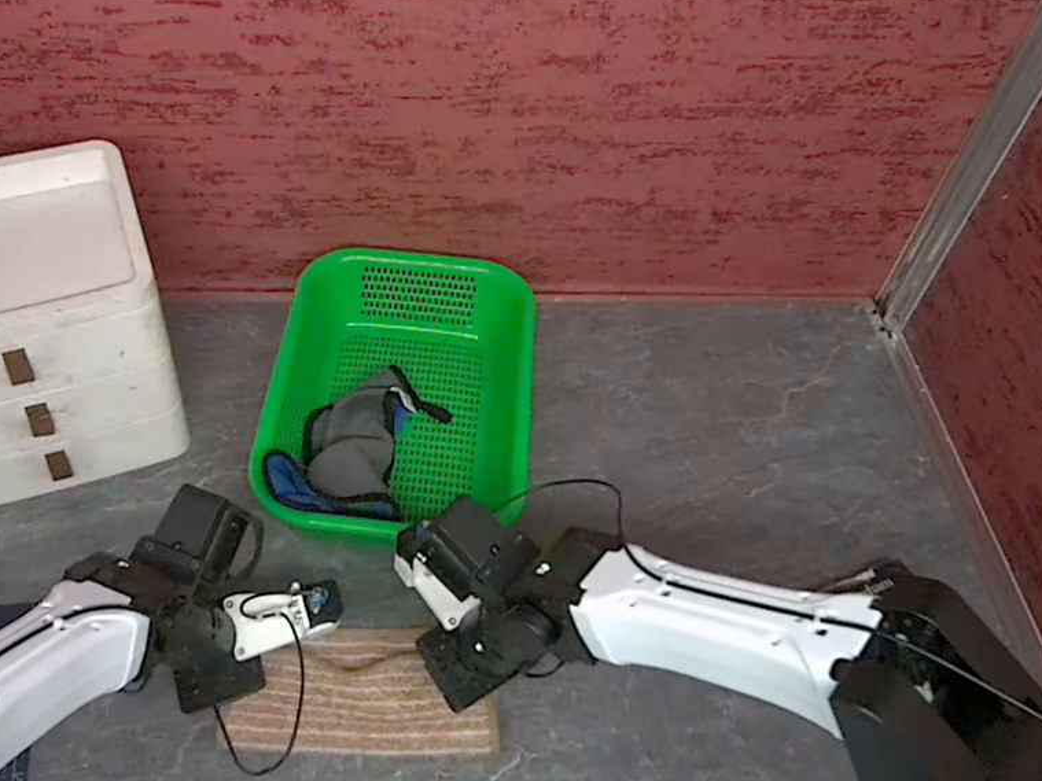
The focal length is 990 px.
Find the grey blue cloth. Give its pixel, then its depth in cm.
(350, 444), 100.7 cm
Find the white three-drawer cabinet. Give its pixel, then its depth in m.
(4, 313), 0.880 m
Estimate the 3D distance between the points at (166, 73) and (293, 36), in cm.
14.0
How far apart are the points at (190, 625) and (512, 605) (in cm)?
22.2
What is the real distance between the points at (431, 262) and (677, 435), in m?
0.341
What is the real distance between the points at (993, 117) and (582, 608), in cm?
78.6
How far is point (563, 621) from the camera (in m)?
0.638
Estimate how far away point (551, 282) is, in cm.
126.4
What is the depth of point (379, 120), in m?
1.069
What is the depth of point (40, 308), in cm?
88.3
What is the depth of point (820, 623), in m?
0.519
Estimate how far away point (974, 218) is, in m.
1.124
